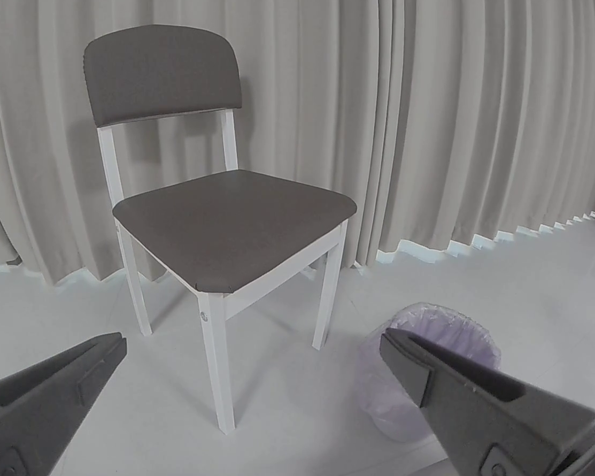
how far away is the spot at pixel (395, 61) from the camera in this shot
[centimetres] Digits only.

75.4

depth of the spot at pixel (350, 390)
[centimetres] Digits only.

66.0

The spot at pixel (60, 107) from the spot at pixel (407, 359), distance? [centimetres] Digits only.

91.1

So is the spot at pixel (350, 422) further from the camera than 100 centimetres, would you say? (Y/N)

N.

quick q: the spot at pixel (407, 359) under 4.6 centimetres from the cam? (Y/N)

N.

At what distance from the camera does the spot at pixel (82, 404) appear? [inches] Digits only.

2.4

